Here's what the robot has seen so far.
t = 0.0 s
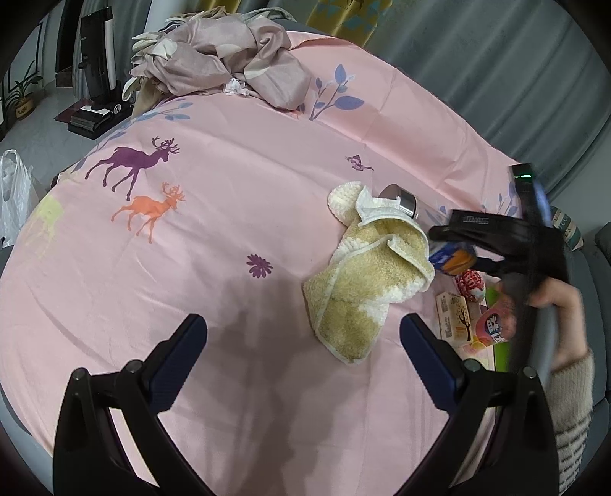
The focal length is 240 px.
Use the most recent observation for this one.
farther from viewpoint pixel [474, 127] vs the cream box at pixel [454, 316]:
Pixel [474, 127].
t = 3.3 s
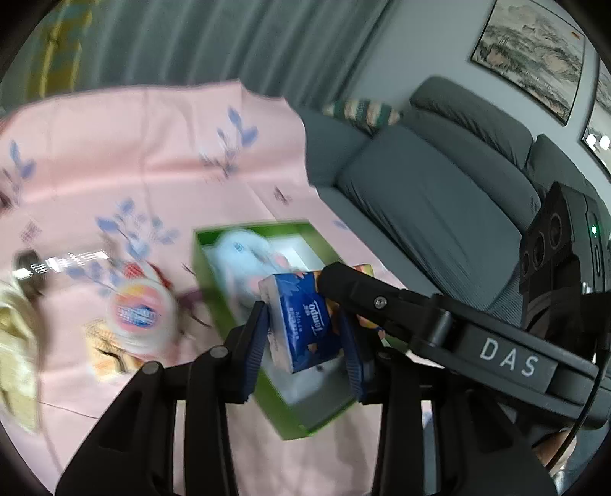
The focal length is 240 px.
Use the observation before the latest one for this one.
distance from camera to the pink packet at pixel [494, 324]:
22.6 centimetres.
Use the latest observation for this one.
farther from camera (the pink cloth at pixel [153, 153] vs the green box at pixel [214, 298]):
The pink cloth.
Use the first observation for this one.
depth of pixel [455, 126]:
46.5 centimetres.
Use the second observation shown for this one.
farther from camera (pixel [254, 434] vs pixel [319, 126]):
Pixel [319, 126].
